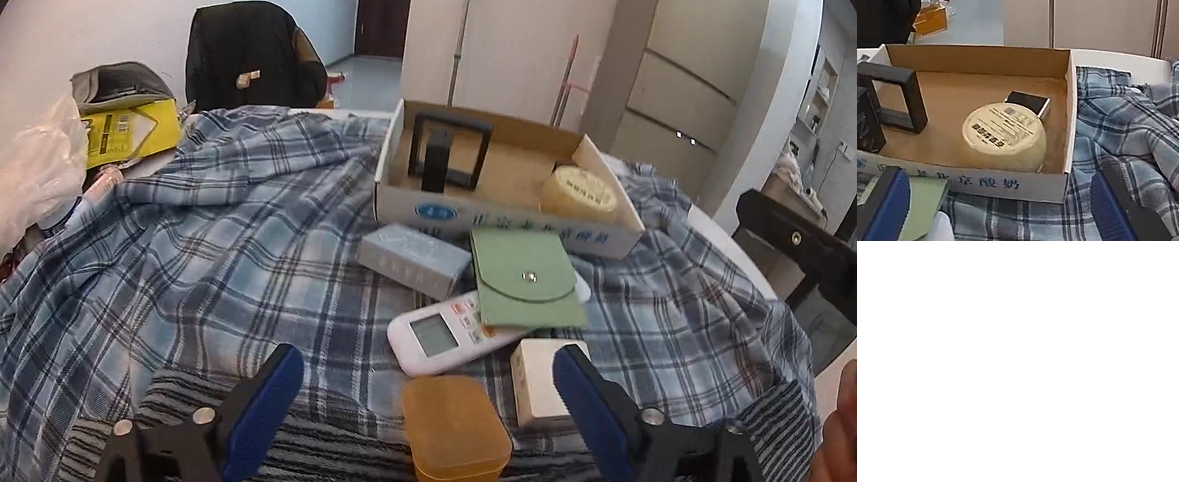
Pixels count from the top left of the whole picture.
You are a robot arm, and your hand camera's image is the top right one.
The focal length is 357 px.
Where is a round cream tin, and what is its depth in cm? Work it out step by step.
Location: (1005, 138)
Edges: (961, 130), (1046, 141)
Size in pixels = √((1046 − 961)² + (141 − 130)²) = 86 px
Real size ≈ 6.8 cm
Distance from the camera = focal length × real size / size in pixels = 357 × 6.8 / 86 = 28.2 cm
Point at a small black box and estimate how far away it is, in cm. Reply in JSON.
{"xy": [862, 126], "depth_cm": 31.1}
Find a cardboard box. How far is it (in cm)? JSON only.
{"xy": [988, 180], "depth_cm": 27.3}
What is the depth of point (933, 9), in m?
2.323
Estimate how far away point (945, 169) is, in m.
0.274
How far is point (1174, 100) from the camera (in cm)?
34.8
